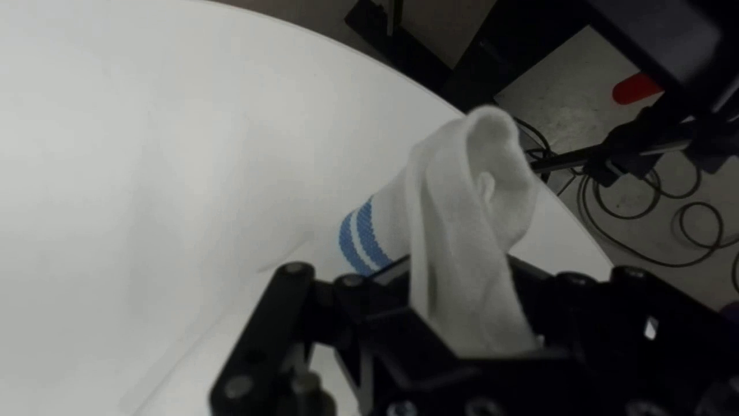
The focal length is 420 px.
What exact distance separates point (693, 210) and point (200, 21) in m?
1.11

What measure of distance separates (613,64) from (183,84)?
1.04 m

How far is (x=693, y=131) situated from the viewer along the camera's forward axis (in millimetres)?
217

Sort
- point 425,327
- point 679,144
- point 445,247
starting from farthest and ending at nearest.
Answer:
point 679,144 > point 445,247 > point 425,327

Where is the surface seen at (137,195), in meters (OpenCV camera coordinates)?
(-0.165, -0.010, 0.301)

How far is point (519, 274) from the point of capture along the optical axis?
12.9cm

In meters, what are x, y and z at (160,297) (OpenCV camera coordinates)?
(-0.150, 0.063, 0.303)

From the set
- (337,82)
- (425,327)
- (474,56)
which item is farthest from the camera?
(474,56)

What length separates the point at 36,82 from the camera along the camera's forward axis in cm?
30.0

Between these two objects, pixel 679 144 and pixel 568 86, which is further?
pixel 568 86

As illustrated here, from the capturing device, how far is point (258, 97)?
0.29 metres

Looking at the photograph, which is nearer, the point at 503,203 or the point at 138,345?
the point at 503,203

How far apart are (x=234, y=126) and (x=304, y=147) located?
0.05m

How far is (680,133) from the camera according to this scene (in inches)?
8.99

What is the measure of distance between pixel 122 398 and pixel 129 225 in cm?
12.5

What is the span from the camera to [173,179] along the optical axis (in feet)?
0.98

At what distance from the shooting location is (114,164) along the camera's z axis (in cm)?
30.1

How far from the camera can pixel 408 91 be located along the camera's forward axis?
0.29 m

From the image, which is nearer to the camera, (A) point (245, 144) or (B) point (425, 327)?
(B) point (425, 327)

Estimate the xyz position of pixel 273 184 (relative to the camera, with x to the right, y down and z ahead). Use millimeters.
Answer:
(-67, -17, 296)

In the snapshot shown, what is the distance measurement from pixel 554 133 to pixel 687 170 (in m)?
0.30

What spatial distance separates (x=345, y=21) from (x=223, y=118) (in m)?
0.86

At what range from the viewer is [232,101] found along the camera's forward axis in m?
0.29
